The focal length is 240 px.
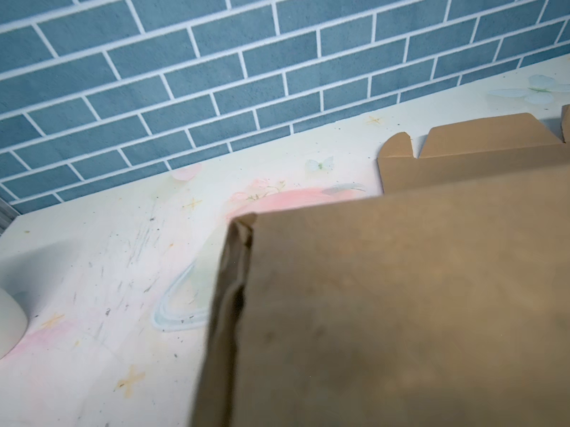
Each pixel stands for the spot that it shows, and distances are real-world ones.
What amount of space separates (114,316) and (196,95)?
0.335 meters

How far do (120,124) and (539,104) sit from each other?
0.660 m

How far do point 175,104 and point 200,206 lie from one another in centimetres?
18.7

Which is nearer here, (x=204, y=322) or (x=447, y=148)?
(x=204, y=322)

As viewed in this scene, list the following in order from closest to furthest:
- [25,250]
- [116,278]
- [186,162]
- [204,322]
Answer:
[204,322]
[116,278]
[25,250]
[186,162]

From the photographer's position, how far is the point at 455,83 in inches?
19.63

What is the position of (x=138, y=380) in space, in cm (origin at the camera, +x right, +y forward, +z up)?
(-12.4, 19.1, -13.2)

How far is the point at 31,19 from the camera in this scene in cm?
32.8

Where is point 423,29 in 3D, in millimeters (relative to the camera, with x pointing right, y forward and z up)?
(233, 429, 288)

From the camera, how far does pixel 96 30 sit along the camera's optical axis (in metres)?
0.347

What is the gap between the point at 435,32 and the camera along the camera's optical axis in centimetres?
43.7

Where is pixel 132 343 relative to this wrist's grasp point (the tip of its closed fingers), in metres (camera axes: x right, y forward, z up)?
(-0.143, 0.127, -0.056)

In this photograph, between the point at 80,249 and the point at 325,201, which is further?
the point at 80,249

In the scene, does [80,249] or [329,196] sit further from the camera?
[80,249]

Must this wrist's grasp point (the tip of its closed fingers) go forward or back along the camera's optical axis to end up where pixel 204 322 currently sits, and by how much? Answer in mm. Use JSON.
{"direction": "forward", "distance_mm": 128}

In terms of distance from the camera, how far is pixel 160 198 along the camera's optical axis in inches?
15.10

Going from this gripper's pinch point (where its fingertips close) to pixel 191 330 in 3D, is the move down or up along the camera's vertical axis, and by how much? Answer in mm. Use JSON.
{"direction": "down", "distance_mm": 44}

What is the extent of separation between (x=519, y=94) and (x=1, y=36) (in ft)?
2.465

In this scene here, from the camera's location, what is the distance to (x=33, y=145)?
409 mm

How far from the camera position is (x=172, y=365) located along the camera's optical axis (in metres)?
0.195

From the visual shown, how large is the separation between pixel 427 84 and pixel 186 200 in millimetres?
494

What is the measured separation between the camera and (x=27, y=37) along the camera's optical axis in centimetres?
33.7

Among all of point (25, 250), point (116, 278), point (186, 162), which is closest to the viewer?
point (116, 278)

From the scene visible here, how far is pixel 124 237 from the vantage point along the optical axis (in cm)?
33.3

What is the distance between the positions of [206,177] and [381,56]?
1.189 feet

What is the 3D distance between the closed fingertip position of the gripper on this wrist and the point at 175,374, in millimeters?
150

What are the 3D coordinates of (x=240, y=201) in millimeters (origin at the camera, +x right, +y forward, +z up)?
(-63, 340, 14)
